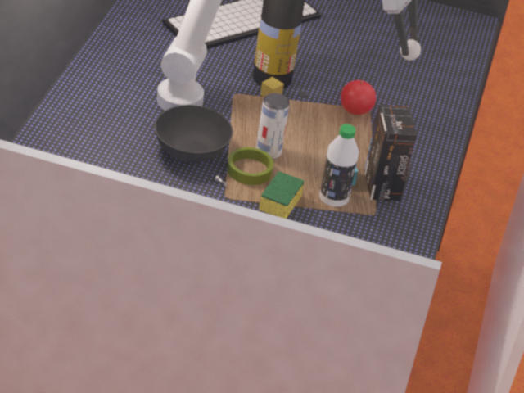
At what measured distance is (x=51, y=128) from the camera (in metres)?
2.650

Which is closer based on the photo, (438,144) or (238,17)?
(438,144)

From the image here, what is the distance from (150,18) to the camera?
3.006 m

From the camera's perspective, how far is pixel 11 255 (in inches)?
93.79

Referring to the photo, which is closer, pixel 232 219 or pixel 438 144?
pixel 232 219

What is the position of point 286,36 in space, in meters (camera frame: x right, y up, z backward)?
(0.053, 0.338, -2.763)

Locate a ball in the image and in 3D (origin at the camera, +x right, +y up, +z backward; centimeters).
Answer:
(413,50), at (29.1, 28.2, -252.3)

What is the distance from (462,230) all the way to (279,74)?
114.7 cm

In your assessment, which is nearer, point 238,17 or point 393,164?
point 393,164

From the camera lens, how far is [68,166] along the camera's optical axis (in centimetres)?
221.2

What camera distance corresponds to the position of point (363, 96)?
2763 millimetres

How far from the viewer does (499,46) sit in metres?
4.561

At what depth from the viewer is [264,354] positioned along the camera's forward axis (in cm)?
235.7

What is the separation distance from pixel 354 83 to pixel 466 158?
133.8cm

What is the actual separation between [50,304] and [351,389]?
22.81 inches

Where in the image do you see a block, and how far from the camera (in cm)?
[271, 87], 279.4 cm

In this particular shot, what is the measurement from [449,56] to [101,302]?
3.611 ft

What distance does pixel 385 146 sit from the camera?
251.0cm

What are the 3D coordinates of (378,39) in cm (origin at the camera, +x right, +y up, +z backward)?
(27.2, 36.6, -305.4)
